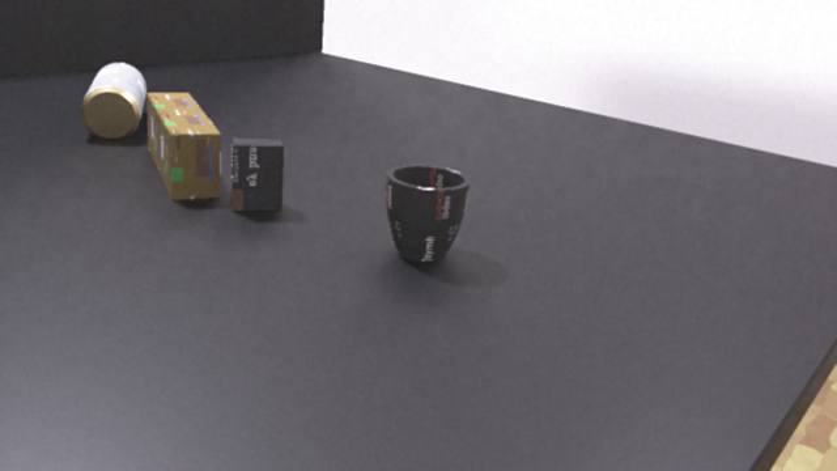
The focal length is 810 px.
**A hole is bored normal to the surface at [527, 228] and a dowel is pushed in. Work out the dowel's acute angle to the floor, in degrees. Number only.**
90

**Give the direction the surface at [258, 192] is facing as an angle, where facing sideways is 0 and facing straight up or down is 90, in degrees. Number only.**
0

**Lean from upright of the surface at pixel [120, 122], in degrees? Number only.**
0

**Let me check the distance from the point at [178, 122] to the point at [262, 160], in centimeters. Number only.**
9.0

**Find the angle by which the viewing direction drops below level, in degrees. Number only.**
21

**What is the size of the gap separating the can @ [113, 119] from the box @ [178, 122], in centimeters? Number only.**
2.3

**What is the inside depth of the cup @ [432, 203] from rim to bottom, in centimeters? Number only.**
4.8

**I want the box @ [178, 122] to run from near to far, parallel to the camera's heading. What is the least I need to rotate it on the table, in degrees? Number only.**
26

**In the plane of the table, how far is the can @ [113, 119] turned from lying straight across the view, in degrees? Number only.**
75

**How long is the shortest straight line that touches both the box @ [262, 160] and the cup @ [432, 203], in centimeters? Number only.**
9.6

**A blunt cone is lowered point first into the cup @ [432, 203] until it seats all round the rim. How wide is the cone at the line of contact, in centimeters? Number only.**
5.1

